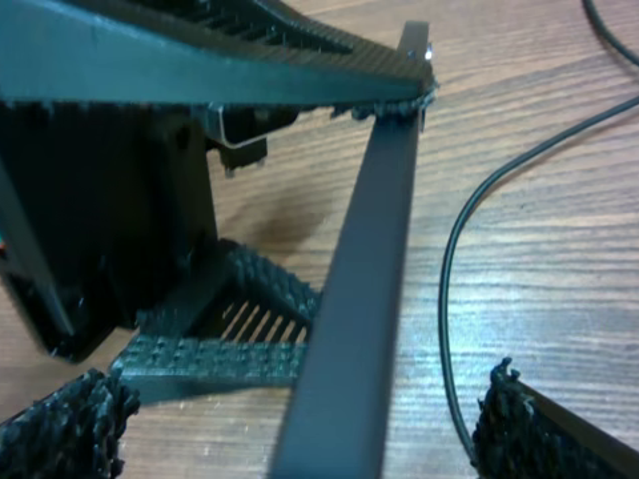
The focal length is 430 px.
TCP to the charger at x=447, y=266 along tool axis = 0.145 m.
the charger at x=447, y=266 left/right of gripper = Right.
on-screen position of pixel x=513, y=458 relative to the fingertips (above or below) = Below.
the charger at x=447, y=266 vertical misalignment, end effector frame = Down 0.046 m.
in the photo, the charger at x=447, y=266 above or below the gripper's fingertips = Above.
